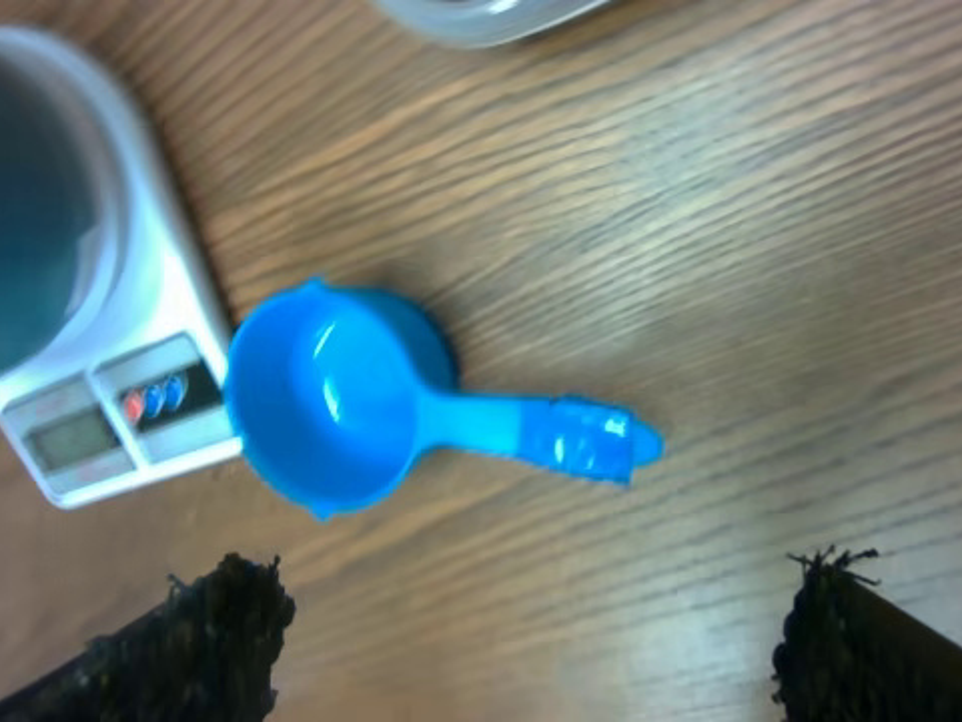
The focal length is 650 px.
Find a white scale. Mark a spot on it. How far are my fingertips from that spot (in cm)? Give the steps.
Where the fingertips would meet: at (542, 597), depth ≈ 9.5 cm
White scale: at (111, 414), depth ≈ 32.2 cm
Forward = object depth - fingertip depth = 32.2 - 9.5 = 22.7 cm
Right of the fingertips ≈ -21.5 cm
Down from the fingertips ≈ -0.7 cm
Distance = sqrt(forward^2 + right^2 + down^2) = sqrt(22.7^2 + (-21.5)^2 + (-0.7)^2) = 31.3 cm
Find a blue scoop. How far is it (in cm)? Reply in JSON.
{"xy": [345, 402], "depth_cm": 29.0}
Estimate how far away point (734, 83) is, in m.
0.229
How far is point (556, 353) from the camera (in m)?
0.268
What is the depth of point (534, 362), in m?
0.271
